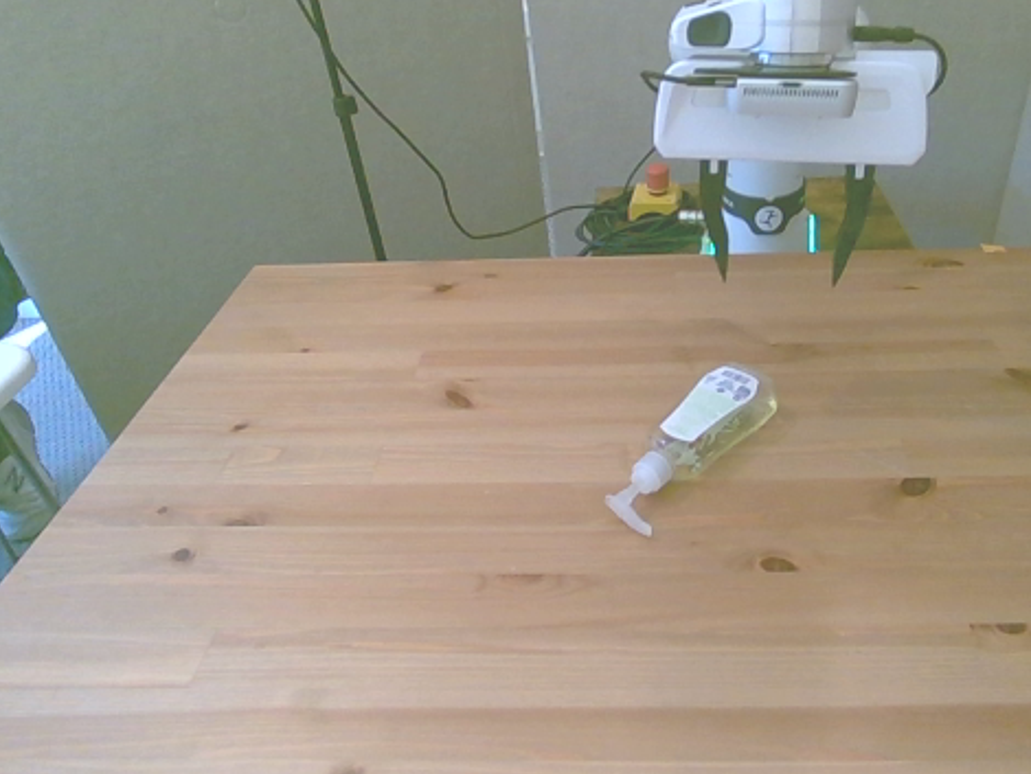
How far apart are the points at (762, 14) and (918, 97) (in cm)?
12.5
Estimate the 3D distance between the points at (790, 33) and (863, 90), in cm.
7.2
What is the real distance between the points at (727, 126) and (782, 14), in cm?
8.9
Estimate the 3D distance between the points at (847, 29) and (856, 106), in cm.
5.4
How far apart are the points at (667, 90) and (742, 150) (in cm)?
7.0
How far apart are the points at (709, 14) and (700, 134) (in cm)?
8.6
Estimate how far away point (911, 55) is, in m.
0.606
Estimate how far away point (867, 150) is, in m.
0.621
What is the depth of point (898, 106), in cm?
60.7
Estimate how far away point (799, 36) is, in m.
0.576
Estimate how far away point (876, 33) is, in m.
0.603
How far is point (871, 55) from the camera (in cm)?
60.1
